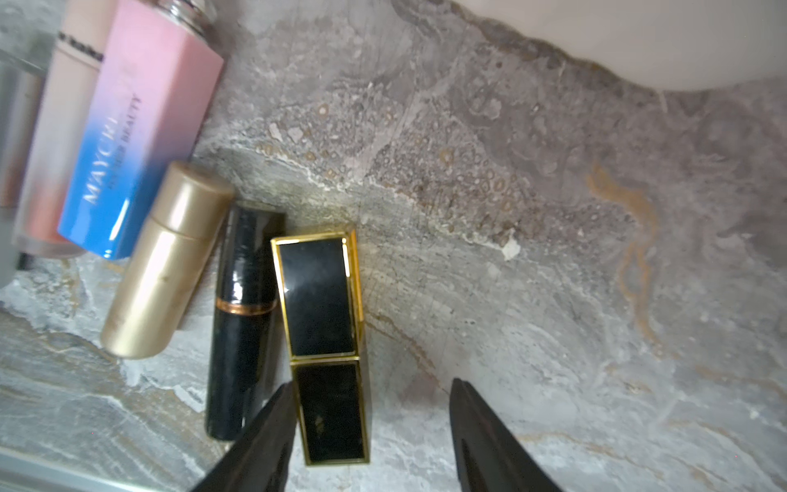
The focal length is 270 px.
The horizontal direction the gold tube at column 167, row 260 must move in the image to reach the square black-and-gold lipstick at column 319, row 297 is right.
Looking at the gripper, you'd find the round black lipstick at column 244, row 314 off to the left in this shot.
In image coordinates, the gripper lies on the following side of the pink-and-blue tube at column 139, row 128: right.
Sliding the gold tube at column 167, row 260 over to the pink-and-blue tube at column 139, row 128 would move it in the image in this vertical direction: up.
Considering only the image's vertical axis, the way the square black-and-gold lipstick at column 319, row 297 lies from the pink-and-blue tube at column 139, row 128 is down.
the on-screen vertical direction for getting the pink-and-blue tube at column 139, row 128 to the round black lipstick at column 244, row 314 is down
